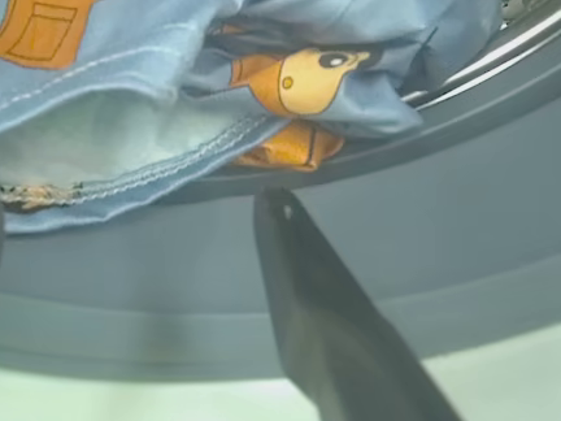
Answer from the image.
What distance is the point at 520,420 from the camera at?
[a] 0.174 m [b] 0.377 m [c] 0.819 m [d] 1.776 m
[a] 0.174 m
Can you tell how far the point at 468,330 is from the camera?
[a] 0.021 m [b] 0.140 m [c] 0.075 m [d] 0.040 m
[b] 0.140 m
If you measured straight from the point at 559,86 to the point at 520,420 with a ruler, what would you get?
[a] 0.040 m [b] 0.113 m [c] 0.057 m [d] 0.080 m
[d] 0.080 m
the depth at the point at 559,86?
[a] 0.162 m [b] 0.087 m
[a] 0.162 m
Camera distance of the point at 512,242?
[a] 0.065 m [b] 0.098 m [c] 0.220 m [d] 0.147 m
[d] 0.147 m
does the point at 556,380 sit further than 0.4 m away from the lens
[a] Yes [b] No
[b] No
